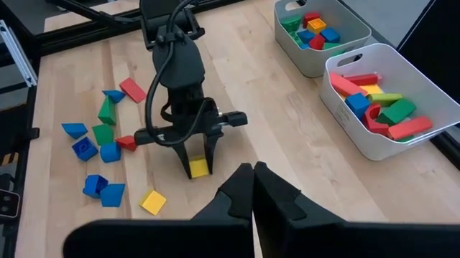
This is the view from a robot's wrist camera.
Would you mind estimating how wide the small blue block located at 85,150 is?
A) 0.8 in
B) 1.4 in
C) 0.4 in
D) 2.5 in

B

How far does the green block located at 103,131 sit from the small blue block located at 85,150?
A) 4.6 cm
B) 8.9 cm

A

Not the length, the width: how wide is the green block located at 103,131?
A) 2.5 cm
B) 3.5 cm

B

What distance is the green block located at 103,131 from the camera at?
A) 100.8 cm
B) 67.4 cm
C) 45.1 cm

C

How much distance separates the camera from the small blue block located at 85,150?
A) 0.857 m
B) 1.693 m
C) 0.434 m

C

